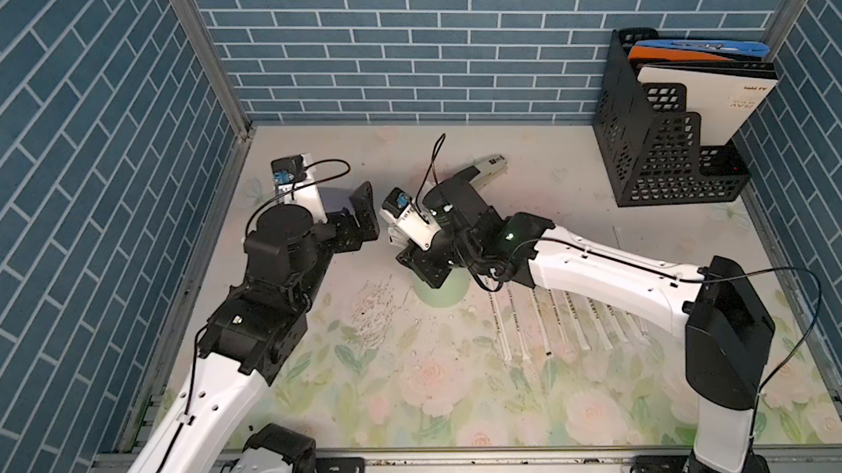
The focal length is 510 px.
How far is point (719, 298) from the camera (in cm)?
53.0
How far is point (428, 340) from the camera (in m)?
0.898
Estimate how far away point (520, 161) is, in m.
1.166
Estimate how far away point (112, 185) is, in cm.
81.2
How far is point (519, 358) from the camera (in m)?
0.878
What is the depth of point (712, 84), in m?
0.931
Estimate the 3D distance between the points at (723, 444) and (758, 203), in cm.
70.3
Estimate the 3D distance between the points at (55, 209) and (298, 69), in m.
0.569
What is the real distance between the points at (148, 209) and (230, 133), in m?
0.374
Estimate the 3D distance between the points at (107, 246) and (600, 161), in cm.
96.1
